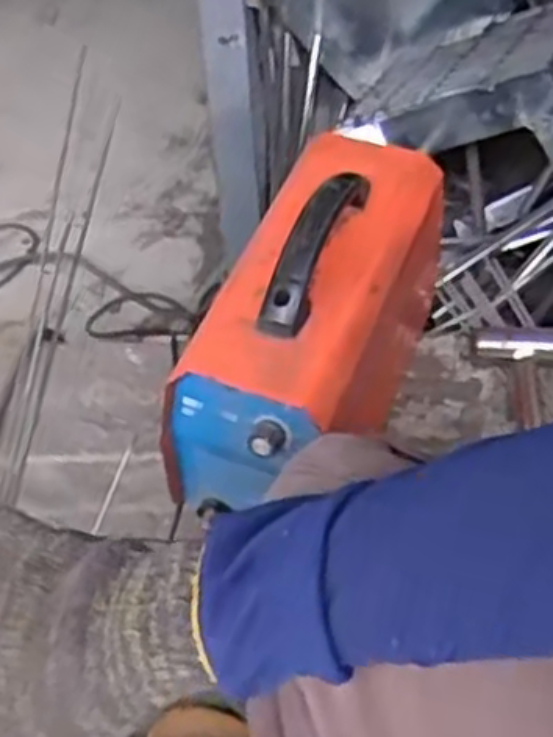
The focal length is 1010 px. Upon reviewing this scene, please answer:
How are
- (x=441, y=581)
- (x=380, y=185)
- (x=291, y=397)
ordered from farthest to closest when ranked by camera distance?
(x=380, y=185) > (x=291, y=397) > (x=441, y=581)

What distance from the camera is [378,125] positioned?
4.891 feet

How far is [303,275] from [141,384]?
0.963ft

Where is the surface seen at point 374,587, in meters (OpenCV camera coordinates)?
(0.038, 0.085, 0.405)

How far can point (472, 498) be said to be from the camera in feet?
1.258

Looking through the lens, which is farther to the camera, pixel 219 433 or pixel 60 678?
pixel 219 433

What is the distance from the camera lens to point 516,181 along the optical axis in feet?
5.463

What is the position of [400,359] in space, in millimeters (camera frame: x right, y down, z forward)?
(127, -10, 1040)

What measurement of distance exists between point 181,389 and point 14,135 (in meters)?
1.328

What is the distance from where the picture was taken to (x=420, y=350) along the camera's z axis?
1.038 metres

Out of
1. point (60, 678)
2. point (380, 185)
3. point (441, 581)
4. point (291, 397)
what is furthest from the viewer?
point (380, 185)

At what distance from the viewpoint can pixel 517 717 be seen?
0.451 meters

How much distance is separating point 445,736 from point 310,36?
1.396m

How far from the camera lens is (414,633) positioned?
1.338 ft

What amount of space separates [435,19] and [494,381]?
2.872ft

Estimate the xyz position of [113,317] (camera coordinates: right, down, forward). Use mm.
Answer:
(-259, -82, 1599)

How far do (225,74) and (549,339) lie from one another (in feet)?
1.460

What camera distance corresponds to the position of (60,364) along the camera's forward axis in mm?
1022

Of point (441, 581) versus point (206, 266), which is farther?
point (206, 266)

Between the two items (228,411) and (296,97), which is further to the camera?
(296,97)

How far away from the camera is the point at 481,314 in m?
1.140

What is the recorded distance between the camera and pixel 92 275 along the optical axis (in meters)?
1.620
